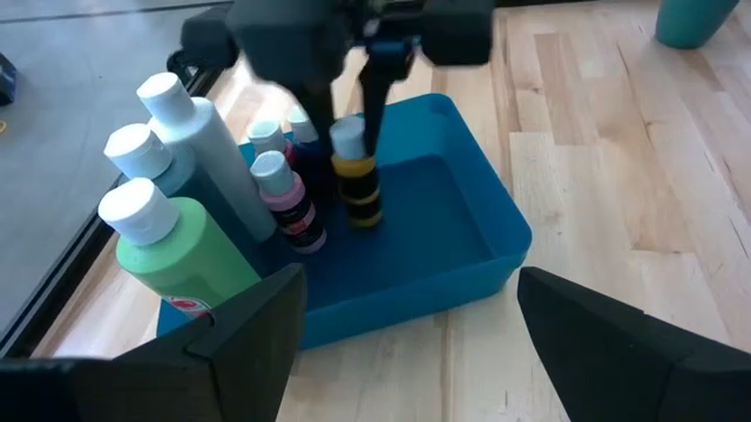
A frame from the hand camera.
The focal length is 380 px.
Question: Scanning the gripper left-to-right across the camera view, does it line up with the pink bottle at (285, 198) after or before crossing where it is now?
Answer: before

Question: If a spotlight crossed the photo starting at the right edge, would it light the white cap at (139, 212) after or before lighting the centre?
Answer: after

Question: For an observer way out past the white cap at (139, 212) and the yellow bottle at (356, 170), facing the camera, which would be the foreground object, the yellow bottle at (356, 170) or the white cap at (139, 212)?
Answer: the yellow bottle

